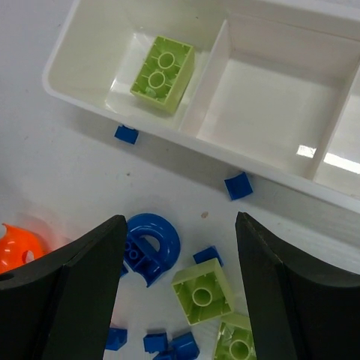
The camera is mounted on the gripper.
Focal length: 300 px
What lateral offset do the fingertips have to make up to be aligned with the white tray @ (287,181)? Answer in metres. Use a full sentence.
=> Centering the tool tip on the white tray @ (287,181) calls for a sideways translation of 0.053 metres right.
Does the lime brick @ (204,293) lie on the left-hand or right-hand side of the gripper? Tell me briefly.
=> Measured against the claw, the lime brick @ (204,293) lies right.
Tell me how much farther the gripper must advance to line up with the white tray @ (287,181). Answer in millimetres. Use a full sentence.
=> The forward offset of the white tray @ (287,181) from the gripper's fingertips along the gripper's axis is 14 millimetres.
